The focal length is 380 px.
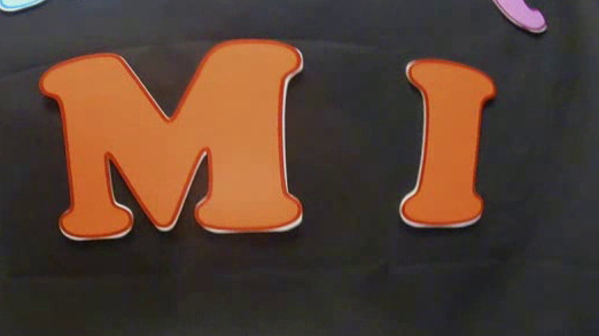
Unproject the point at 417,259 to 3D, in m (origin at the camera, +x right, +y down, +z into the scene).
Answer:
(0.192, 0.153, 0.553)

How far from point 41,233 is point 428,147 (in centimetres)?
60.1

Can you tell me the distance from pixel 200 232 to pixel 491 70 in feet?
1.793

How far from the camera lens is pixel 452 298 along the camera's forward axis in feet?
1.896

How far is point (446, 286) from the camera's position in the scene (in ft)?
1.877

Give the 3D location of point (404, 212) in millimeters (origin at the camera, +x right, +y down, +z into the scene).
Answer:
(158, 68, 537)

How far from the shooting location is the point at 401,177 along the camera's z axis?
52.9 centimetres

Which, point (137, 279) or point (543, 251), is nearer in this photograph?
point (137, 279)

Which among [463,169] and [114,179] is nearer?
[114,179]

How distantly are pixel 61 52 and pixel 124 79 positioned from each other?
0.123m

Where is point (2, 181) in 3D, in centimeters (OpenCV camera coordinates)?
(-44.7, -1.5, 43.9)

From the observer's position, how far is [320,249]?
52.6 cm

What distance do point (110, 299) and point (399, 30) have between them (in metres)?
0.648

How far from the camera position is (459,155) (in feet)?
1.759

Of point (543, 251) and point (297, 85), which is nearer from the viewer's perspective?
point (297, 85)

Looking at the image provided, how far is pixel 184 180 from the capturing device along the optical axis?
478mm

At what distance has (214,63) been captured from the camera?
46.6cm

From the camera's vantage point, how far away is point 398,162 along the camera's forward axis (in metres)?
0.525

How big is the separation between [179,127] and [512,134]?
51.4cm

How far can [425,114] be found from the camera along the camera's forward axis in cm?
51.9

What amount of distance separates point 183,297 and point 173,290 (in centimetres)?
1.9
